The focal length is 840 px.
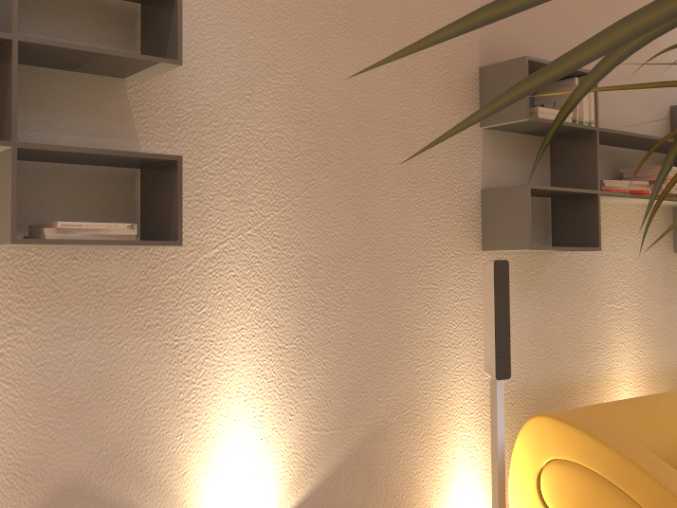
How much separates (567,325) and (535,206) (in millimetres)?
590

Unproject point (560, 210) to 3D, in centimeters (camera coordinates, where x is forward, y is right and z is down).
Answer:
(385, 101, -20)

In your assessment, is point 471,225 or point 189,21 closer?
point 189,21

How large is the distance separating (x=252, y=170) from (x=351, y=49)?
661mm

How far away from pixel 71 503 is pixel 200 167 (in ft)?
3.64

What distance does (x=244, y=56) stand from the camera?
9.41ft

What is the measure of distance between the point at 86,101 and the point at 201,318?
78cm

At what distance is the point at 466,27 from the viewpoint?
725 mm

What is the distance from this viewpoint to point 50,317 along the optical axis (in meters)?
2.43

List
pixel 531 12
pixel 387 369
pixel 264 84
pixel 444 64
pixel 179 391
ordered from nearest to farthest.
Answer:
pixel 179 391, pixel 264 84, pixel 387 369, pixel 444 64, pixel 531 12

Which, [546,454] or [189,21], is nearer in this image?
[189,21]

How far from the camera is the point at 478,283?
3.58 m

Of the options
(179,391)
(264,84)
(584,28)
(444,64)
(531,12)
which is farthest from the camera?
(584,28)

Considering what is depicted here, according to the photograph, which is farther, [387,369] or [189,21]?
[387,369]

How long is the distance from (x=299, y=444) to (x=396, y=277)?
75cm

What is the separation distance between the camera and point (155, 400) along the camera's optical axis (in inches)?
104

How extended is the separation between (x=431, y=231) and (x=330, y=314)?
612mm

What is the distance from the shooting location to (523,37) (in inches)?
150

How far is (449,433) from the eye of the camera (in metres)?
3.46

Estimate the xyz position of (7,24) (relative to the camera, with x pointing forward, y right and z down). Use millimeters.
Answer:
(2164, -869, -603)

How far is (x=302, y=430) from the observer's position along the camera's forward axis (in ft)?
9.82

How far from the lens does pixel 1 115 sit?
7.19ft

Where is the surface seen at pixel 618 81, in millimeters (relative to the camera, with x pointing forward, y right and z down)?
(4262, 1412, -873)
